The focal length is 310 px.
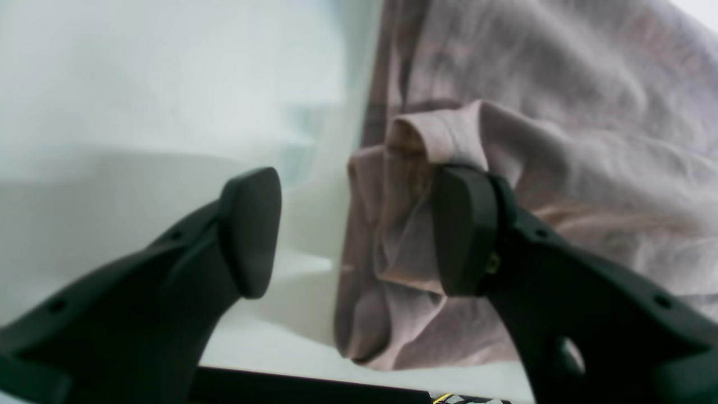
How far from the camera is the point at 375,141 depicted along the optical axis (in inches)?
4.92

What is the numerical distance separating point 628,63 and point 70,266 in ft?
0.828

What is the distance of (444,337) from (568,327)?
6.6cm

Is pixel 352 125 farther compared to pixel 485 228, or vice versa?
pixel 352 125

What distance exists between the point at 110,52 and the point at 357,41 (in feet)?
0.302

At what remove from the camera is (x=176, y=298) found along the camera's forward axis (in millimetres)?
66

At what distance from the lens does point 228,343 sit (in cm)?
14.0

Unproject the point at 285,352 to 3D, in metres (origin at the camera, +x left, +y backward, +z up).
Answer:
(0.038, -0.144, -0.070)

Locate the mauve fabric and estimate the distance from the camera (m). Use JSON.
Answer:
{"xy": [561, 113], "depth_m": 0.130}

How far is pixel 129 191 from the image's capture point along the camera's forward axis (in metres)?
0.122

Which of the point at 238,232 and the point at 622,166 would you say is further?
the point at 622,166

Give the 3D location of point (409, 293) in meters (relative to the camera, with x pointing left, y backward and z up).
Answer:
(-0.017, -0.116, -0.034)

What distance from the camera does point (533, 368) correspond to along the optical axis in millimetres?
73

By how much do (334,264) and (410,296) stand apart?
0.038m

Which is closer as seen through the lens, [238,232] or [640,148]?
[238,232]

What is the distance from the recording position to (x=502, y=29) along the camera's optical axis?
4.63 inches

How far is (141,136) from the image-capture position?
0.387 ft

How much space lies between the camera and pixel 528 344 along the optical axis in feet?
0.244
